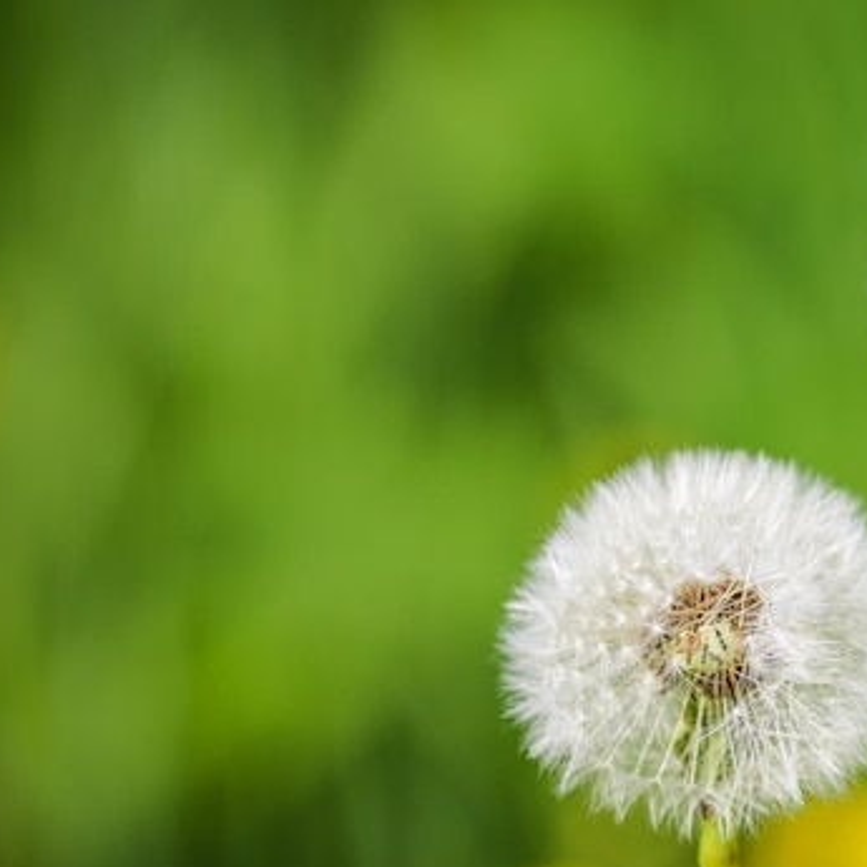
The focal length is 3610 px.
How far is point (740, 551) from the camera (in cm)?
39.4
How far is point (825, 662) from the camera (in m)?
0.393
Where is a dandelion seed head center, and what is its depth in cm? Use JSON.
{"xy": [709, 639], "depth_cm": 39.3}
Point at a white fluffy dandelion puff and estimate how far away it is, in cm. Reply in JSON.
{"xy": [709, 639], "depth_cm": 39.3}
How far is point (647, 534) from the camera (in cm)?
40.0
